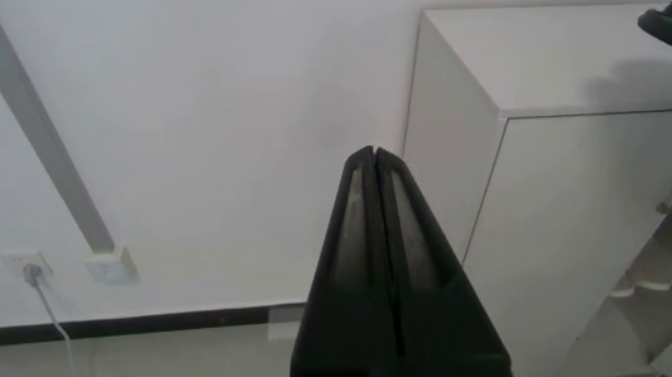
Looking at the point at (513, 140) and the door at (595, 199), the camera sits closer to the point at (513, 140).
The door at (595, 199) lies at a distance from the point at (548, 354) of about 464 mm.
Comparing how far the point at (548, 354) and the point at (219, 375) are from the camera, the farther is the point at (219, 375).
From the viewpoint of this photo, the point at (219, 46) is 634 mm away.
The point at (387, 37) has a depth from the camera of 656 mm.
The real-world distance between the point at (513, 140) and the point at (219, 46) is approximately 457 mm.
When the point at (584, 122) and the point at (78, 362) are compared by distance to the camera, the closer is the point at (584, 122).
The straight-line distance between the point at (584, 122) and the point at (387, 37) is 346 mm.
